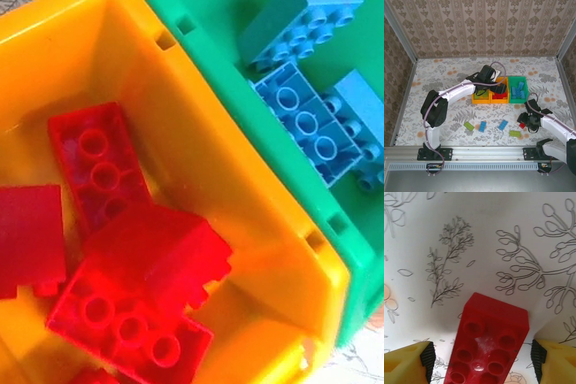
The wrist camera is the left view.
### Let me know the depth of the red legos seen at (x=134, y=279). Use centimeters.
Roughly 18 cm.

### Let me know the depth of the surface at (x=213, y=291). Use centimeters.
Roughly 22 cm.

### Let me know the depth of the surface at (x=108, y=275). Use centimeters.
Roughly 19 cm.

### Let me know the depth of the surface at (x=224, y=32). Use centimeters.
Roughly 26 cm.

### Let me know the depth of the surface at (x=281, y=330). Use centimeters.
Roughly 20 cm.

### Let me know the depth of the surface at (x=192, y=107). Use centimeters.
Roughly 16 cm.

